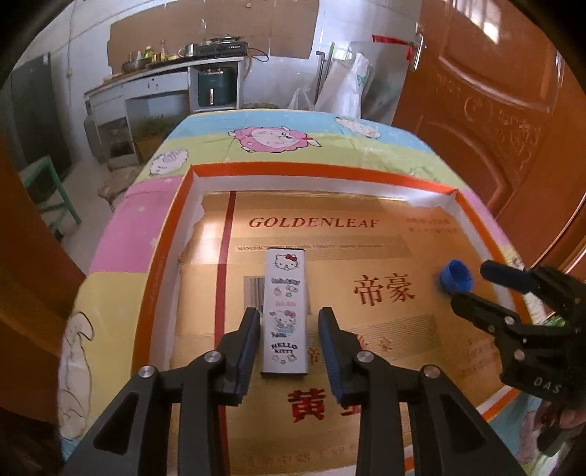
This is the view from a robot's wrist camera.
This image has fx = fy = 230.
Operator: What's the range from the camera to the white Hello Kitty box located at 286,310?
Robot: The depth of the white Hello Kitty box located at 286,310 is 12.1 centimeters.
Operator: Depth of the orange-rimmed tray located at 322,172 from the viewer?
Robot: The orange-rimmed tray located at 322,172 has a depth from the camera of 19.5 centimeters.
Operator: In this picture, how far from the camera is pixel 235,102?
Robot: Pixel 235,102 sits 124.6 centimeters from the camera.
